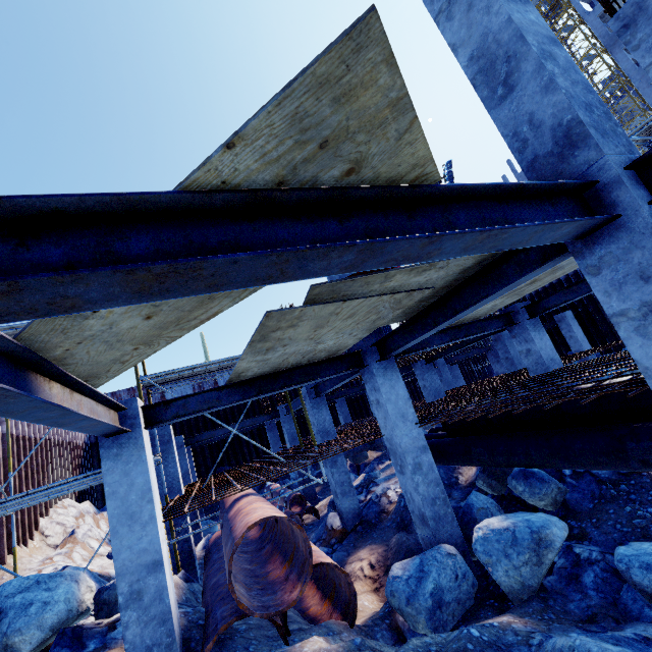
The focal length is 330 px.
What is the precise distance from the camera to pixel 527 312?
360 inches

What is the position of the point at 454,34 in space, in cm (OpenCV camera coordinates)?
(150, -339, 379)

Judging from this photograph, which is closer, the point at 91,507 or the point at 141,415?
the point at 141,415

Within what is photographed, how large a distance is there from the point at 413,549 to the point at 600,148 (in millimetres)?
8157

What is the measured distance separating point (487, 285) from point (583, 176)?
1644mm

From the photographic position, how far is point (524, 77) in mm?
3211

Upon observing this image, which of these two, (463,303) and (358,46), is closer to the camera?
(358,46)

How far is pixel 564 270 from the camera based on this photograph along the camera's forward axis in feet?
20.5

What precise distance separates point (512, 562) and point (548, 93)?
604 cm

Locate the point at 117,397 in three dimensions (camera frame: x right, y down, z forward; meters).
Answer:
(-15.63, 5.39, 24.45)

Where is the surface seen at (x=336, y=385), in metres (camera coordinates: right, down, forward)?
(0.31, 1.71, 9.38)

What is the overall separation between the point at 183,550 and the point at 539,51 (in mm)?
12002

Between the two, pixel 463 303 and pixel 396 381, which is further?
pixel 396 381

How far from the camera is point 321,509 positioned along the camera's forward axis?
1338cm

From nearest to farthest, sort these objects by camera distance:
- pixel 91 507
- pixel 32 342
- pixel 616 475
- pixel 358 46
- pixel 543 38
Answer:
pixel 358 46, pixel 32 342, pixel 543 38, pixel 616 475, pixel 91 507

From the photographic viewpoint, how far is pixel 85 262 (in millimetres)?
1398

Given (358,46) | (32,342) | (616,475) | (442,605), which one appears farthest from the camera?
(616,475)

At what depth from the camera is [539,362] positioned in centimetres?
883

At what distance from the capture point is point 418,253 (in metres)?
2.08

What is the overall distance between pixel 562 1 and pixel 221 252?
2355 inches

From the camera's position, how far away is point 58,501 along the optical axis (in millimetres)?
15398

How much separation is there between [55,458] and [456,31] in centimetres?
2167

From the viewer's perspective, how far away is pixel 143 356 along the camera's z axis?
333 centimetres
